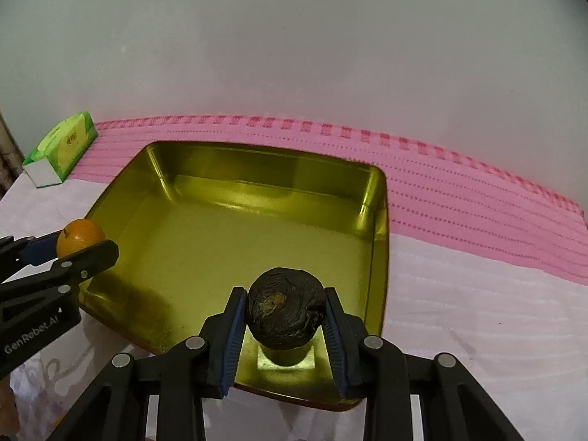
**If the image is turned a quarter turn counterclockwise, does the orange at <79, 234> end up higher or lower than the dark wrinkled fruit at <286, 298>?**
Lower

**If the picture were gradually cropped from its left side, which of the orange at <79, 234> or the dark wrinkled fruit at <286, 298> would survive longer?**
The dark wrinkled fruit

